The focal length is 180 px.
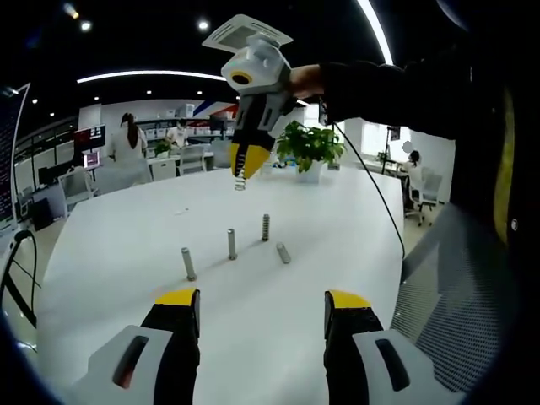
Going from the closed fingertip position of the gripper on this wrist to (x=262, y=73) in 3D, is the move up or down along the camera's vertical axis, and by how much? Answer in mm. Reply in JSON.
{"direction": "up", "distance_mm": 219}

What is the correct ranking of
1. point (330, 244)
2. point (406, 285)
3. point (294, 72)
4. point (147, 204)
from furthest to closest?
point (147, 204)
point (330, 244)
point (406, 285)
point (294, 72)

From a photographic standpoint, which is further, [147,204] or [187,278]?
[147,204]

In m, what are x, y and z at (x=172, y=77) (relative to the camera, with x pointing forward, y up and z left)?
(3.259, 3.529, 2.468)

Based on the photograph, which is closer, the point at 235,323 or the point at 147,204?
the point at 235,323

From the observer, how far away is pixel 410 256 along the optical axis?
11.20 inches

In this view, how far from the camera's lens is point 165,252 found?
1.029 ft

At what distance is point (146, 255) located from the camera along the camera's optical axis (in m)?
0.30

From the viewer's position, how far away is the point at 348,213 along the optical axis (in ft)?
1.75

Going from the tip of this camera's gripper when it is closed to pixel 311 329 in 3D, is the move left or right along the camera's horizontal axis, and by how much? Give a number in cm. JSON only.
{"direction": "right", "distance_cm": 5.4}

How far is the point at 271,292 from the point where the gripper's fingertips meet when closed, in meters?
0.14

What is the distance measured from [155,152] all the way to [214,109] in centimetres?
323.8

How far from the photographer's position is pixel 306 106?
5.24 meters

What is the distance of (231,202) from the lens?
0.61 meters

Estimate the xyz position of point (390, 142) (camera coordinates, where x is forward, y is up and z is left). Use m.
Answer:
(2.142, 1.065, -1.949)

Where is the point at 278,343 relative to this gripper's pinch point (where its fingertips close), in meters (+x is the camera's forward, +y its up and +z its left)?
(0.047, -0.094, -0.011)

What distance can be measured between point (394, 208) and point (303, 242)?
0.51 metres

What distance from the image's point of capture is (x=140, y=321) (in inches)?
6.28

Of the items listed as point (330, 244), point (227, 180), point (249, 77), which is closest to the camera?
point (249, 77)

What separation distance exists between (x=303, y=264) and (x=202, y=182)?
29.51 inches

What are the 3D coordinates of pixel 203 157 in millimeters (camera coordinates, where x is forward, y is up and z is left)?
(2961, 945, 1106)

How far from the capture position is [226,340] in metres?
0.16

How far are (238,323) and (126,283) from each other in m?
0.20

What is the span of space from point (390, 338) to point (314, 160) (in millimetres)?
896

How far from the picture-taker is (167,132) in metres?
4.17

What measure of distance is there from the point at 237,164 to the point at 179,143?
428.5 centimetres

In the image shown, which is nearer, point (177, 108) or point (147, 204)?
point (147, 204)
